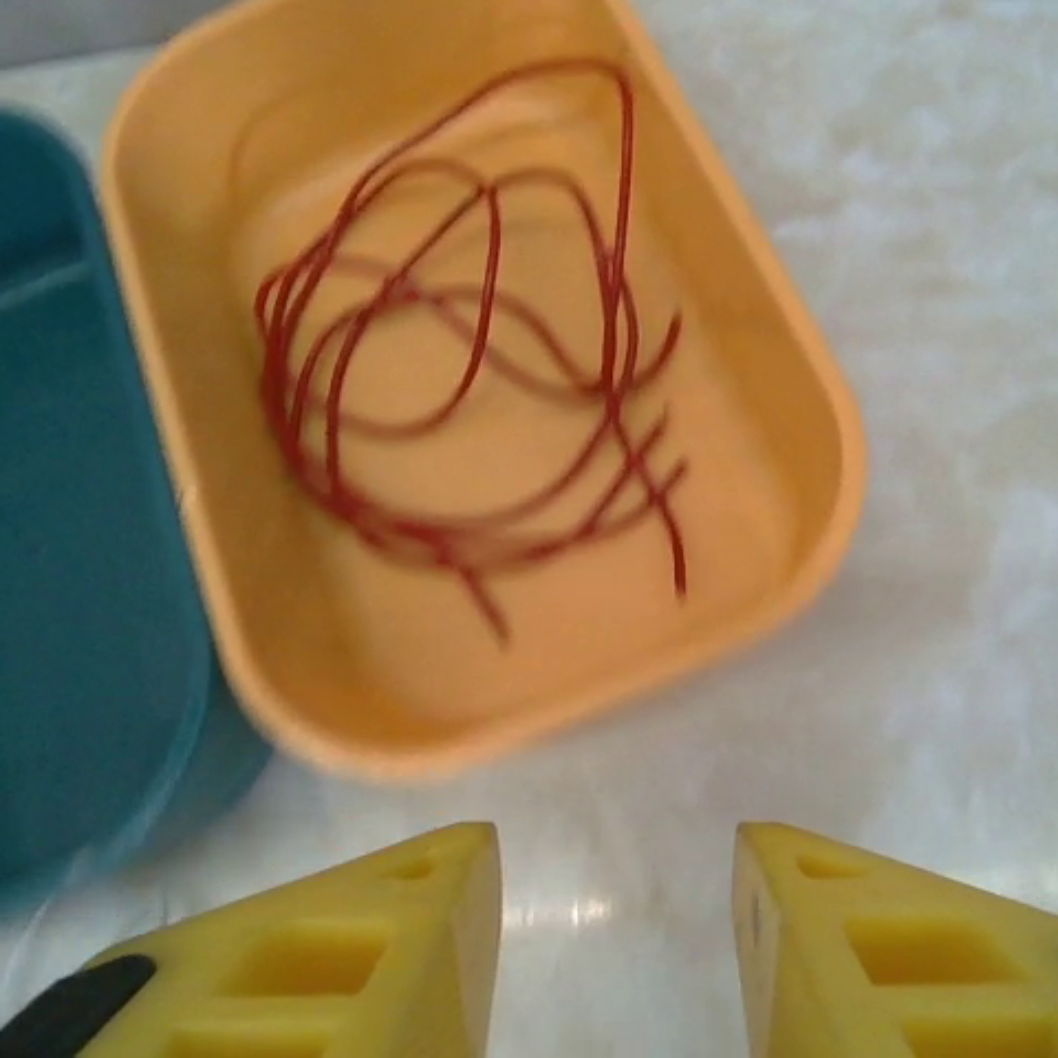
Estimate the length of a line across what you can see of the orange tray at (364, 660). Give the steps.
True size ≈ 16.5 cm
Edge pixels: (165, 437), (778, 265)
Size in the image = √((778 − 165)² + (437 − 265)²) = 637 px
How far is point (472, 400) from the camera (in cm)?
28.8
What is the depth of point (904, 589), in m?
0.258
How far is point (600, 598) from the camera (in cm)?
26.4
